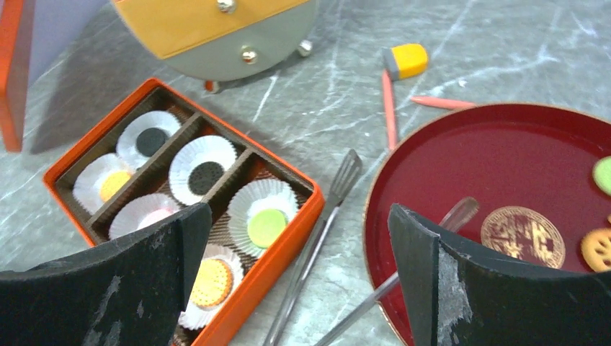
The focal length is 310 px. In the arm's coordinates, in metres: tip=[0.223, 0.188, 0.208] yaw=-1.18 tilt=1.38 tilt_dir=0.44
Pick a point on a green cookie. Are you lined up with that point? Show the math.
Green cookie: pixel (268, 223)
Going straight down, the gripper lands at: (352, 282)
Offset right in the picture ≈ -0.089 m
Offset up in the picture ≈ 0.064 m
Picture right, in the arm's axes = (cos(yaw), sin(yaw)) = (cos(-1.18), sin(-1.18)) = (0.381, -0.925)
Picture up, in the arm's axes = (-sin(yaw), cos(yaw)) = (0.925, 0.381)
Move = offset right × picture right + offset up × picture up = -0.089 × (0.381, -0.925) + 0.064 × (0.925, 0.381) = (0.025, 0.107) m
Target = tip + move = (0.223, 0.188) + (0.025, 0.107) = (0.248, 0.295) m
Distance to move = √(0.025² + 0.107²) = 0.110 m
Lined up (within 0.02 m)? 0.110 ≥ 0.02, so no
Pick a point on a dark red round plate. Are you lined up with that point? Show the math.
Dark red round plate: pixel (512, 155)
Going straight down, the gripper lands at: (352, 282)
Offset right in the picture ≈ 0.184 m
Offset up in the picture ≈ 0.126 m
Picture right, in the arm's axes = (cos(yaw), sin(yaw)) = (cos(-1.18), sin(-1.18)) = (0.381, -0.925)
Picture up, in the arm's axes = (-sin(yaw), cos(yaw)) = (0.925, 0.381)
Move = offset right × picture right + offset up × picture up = 0.184 × (0.381, -0.925) + 0.126 × (0.925, 0.381) = (0.187, -0.122) m
Target = tip + move = (0.223, 0.188) + (0.187, -0.122) = (0.410, 0.066) m
Distance to move = √(0.187² + (-0.122)²) = 0.223 m
Lined up (within 0.02 m)? 0.223 ≥ 0.02, so no
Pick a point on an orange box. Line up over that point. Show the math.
Orange box: pixel (257, 163)
Going straight down, the gripper lands at: (352, 282)
Offset right in the picture ≈ -0.105 m
Offset up in the picture ≈ 0.137 m
Picture right, in the arm's axes = (cos(yaw), sin(yaw)) = (cos(-1.18), sin(-1.18)) = (0.381, -0.925)
Picture up, in the arm's axes = (-sin(yaw), cos(yaw)) = (0.925, 0.381)
Move = offset right × picture right + offset up × picture up = -0.105 × (0.381, -0.925) + 0.137 × (0.925, 0.381) = (0.087, 0.149) m
Target = tip + move = (0.223, 0.188) + (0.087, 0.149) = (0.310, 0.337) m
Distance to move = √(0.087² + 0.149²) = 0.173 m
Lined up before the move (within 0.02 m)? 0.173 ≥ 0.02, so no
